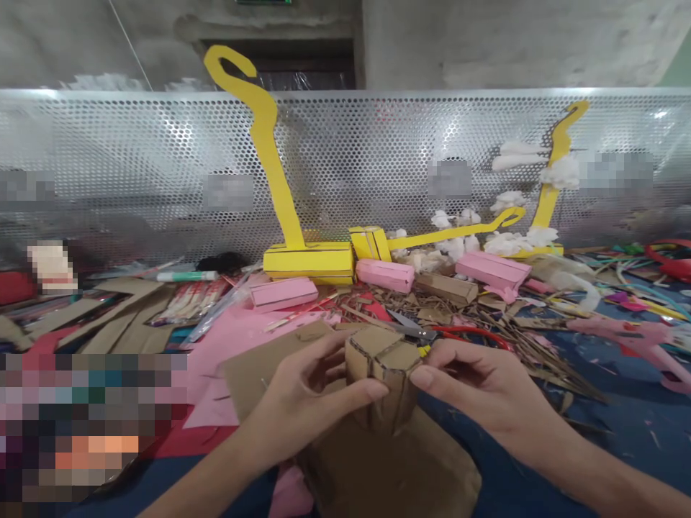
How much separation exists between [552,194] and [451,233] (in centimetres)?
25.5

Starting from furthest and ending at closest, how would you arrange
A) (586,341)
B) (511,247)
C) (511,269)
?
(511,247) → (511,269) → (586,341)

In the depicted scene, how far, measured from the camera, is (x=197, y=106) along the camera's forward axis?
38.25 inches

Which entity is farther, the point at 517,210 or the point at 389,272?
the point at 517,210

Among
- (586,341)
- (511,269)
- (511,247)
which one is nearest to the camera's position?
(586,341)

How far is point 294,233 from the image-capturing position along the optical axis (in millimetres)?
497

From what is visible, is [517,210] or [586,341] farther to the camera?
[517,210]

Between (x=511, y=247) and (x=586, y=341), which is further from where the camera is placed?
(x=511, y=247)

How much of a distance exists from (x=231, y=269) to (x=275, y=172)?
35.1 cm

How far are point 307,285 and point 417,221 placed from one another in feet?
1.112

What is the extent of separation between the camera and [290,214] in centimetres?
47.6

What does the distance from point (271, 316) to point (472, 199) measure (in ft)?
1.886

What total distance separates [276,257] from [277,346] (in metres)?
0.232

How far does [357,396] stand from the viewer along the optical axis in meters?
0.176

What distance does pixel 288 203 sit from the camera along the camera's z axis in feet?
1.517

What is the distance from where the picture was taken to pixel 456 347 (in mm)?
183

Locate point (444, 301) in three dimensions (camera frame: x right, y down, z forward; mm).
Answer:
(196, 111, 429)

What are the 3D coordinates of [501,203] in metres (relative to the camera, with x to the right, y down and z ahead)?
(0.384, -0.184, 0.516)

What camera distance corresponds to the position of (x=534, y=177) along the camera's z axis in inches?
19.64

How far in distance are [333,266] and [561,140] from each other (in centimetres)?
60.2

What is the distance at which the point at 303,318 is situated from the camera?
0.435 meters

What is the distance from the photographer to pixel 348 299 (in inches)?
18.60

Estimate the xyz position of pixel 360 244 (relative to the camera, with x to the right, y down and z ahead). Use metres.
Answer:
(0.035, -0.045, 0.511)
